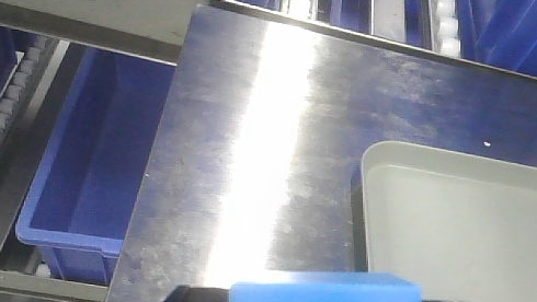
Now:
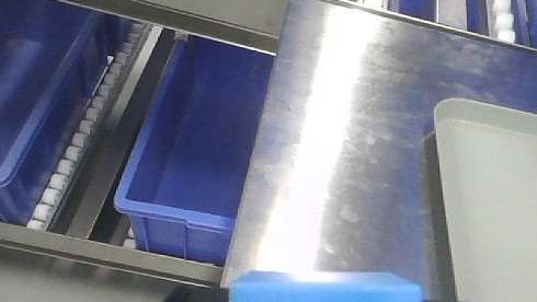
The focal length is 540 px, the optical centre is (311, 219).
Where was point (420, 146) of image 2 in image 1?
[345, 203]
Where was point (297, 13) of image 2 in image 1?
[202, 29]
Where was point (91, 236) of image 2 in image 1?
out of view
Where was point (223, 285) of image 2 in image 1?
out of view
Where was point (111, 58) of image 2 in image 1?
[20, 56]
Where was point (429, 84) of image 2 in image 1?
[359, 118]
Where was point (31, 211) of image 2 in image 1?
out of view
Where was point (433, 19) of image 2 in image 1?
[367, 30]
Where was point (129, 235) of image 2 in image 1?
[45, 259]
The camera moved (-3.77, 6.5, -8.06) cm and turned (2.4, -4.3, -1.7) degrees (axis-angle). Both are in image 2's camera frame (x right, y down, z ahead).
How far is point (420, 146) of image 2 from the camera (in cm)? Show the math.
Same point in image 1: (345, 203)
Lens distortion: small
Corrected for the turn = (345, 203) rotated by (-2.4, 4.3, 1.7) degrees = (386, 227)
Disparity in y = 227 - 146 = 81 px
Pixels from centre = 227 - 219 = 8 px
Depth = (focal length * move down - pixels from centre * move ahead) / disparity = (540 * 6.5 - 8 * (-8.06)) / 81 = (3510 - (-64.48)) / 81 = 3574.48 / 81 = 44.1 cm
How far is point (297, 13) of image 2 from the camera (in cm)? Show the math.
Same point in image 1: (202, 29)
Lens distortion: small
Corrected for the turn = (202, 29) rotated by (-2.4, 4.3, 1.7) degrees = (250, 54)
Disparity in x = 250 - 297 = -47 px
Pixels from centre = 250 - 311 = -61 px
Depth = (focal length * move right - pixels from centre * move ahead) / disparity = (540 * (-3.77) - (-61) * (-8.06)) / (-47) = (-2035.8 - 491.66) / (-47) = -2527.46 / (-47) = 53.8 cm
